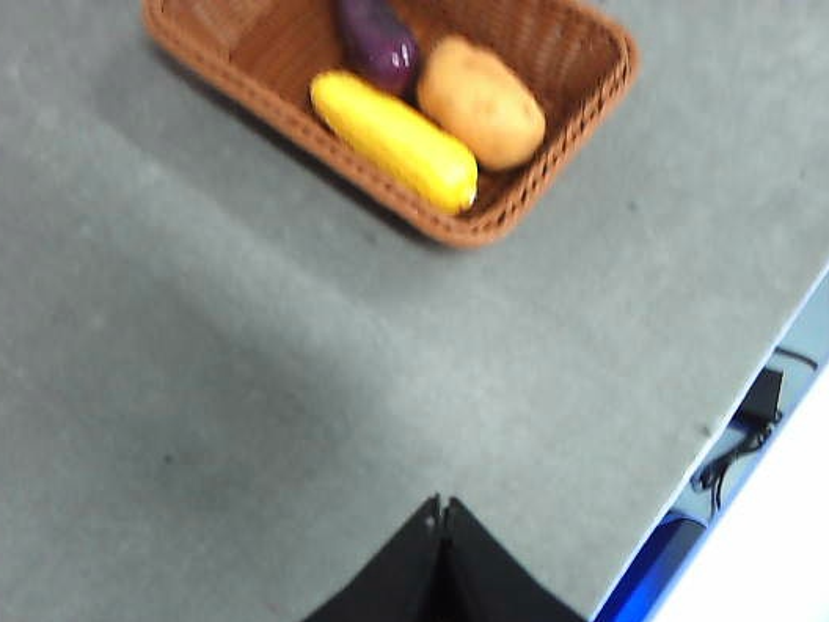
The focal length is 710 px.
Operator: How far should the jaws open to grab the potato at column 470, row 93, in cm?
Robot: Approx. 5.9 centimetres
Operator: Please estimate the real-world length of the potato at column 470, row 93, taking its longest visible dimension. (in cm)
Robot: Approx. 9.9 centimetres
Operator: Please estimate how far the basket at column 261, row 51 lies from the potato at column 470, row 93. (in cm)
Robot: Approx. 18.0 centimetres
